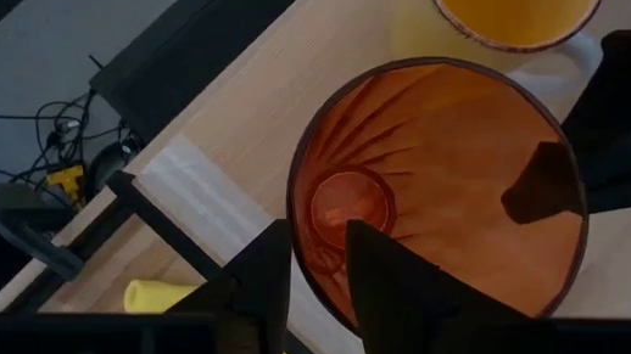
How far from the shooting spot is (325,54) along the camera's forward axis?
27.4 centimetres

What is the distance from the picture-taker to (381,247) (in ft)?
0.284

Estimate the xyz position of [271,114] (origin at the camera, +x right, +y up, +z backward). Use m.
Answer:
(-0.031, 0.042, -0.268)

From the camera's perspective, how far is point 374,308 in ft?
0.275

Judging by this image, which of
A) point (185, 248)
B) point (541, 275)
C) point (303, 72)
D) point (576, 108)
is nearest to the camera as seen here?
point (541, 275)

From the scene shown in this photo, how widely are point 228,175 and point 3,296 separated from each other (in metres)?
0.301

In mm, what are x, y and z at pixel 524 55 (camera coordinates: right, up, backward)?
(94, 55, -183)

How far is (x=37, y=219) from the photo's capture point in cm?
38.7

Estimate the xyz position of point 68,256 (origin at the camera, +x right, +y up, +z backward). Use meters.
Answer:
(-0.243, -0.078, -0.372)

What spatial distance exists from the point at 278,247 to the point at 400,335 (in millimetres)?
30

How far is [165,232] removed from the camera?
24.0 centimetres

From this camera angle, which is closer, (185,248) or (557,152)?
(557,152)

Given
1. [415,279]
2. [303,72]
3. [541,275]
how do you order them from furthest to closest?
[303,72]
[541,275]
[415,279]

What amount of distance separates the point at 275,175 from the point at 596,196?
0.572 feet

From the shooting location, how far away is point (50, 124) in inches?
46.87

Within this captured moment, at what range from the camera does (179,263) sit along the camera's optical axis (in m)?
0.395

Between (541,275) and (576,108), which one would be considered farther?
(576,108)

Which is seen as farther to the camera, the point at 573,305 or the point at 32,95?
the point at 32,95

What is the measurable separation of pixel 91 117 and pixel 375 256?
4.436 ft

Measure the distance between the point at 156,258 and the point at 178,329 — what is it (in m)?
0.397

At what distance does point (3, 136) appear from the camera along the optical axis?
118.1cm

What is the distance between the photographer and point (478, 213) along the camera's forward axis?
148 millimetres

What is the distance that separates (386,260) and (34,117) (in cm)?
145.0
